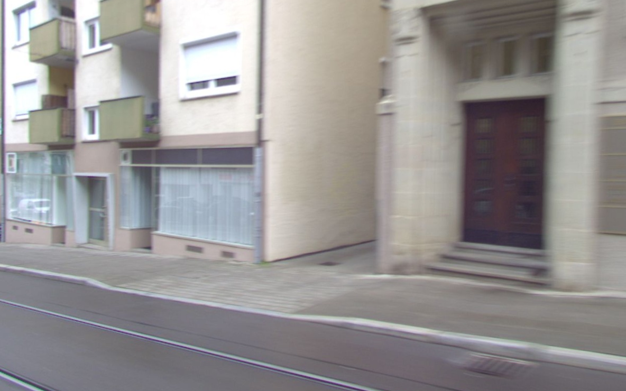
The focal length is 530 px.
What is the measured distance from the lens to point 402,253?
869cm

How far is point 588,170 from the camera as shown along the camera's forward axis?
22.7 feet

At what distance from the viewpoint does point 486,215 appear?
350 inches

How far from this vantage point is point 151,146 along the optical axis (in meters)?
13.8

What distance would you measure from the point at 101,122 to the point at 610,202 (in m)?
12.4

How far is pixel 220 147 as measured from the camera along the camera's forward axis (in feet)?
39.5

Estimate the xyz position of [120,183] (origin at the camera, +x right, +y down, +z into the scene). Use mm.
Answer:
(-5356, -335, 14882)

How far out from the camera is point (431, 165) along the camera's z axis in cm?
865

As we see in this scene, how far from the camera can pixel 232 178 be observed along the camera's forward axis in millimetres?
11967

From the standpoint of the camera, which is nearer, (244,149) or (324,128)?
(244,149)

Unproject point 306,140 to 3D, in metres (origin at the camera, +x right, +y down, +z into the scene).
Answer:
(-0.13, -1.21, 11.93)

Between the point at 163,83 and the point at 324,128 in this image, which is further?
the point at 163,83

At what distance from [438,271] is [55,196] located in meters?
14.6

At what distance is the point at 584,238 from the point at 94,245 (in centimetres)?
1383

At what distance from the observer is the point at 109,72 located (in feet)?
49.9

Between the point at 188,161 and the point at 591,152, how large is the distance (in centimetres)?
899

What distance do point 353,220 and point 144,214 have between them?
5.99 metres

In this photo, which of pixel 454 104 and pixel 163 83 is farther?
pixel 163 83

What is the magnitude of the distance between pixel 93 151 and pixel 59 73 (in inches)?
165

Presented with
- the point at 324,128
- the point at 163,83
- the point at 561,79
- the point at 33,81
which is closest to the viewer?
the point at 561,79

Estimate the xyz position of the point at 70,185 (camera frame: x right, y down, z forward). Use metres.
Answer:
(-7.72, -0.33, 17.04)

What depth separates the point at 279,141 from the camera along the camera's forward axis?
11.2 meters

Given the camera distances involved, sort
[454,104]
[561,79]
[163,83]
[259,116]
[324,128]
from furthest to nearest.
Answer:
[163,83] → [324,128] → [259,116] → [454,104] → [561,79]
